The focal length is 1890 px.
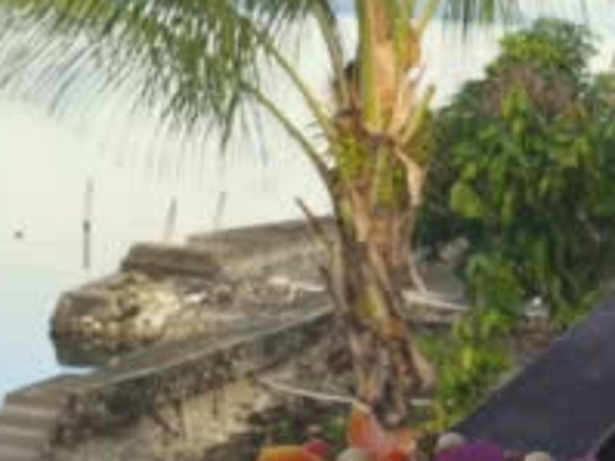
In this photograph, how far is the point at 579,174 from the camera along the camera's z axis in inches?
382

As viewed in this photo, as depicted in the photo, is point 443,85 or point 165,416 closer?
point 443,85

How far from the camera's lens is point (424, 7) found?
36.3ft

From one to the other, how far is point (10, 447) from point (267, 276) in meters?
8.84

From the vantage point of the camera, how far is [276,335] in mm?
19873

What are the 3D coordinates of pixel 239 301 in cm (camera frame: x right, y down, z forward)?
(-86, 91, 2453)

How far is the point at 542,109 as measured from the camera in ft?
36.2

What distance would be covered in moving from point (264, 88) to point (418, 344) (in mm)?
1901

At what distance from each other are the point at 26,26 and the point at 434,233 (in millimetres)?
2987

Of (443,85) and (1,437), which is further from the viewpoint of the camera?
(1,437)

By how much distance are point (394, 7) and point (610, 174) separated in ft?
5.93

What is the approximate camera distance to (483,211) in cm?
1003

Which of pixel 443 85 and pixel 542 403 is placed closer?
pixel 542 403

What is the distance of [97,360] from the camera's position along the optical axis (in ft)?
85.3

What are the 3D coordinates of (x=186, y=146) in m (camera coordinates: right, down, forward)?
(-0.67, -0.47, 10.67)

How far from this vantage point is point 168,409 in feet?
59.9

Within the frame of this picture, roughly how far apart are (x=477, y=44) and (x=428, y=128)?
60 cm

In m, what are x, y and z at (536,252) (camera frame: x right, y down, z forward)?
(1.19, 0.11, 9.83)

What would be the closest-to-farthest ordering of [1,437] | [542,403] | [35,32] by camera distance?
[542,403] → [35,32] → [1,437]

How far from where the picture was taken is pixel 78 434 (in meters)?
17.5

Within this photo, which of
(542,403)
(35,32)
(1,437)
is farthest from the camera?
(1,437)

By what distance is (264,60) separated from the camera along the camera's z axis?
36.2ft

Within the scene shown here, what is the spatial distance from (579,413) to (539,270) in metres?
8.03
